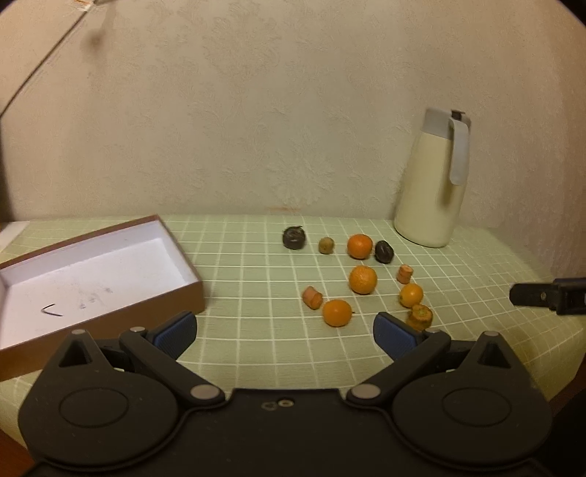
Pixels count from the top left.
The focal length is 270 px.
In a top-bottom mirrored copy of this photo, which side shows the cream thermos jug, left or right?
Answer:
right
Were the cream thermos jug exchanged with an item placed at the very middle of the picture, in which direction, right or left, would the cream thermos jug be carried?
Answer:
left
